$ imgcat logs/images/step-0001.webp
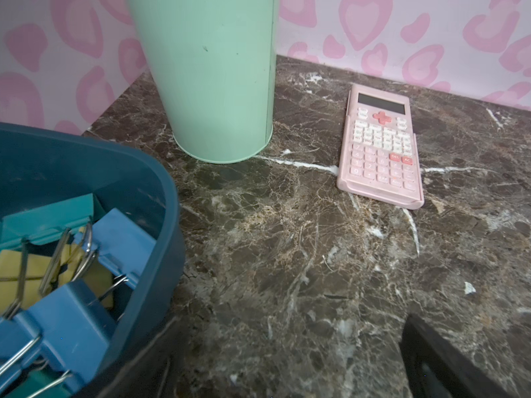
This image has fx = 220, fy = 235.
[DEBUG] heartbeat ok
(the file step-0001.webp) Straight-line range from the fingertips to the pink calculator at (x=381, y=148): 19 cm.
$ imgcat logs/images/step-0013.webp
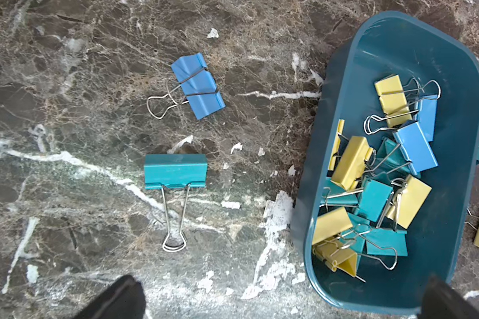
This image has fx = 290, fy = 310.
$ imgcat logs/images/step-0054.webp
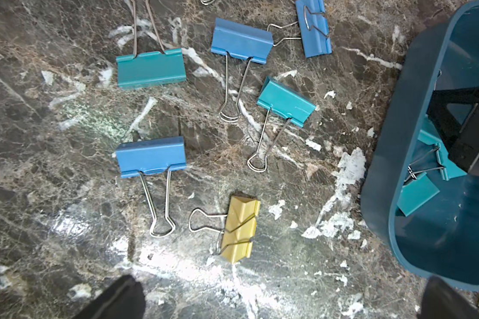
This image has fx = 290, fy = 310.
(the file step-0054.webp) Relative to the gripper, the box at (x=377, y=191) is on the right.
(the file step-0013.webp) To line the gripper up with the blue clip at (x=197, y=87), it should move 7 cm left and 0 cm up.
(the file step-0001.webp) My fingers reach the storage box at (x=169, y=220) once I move 6 cm left, 3 cm up and 3 cm forward.
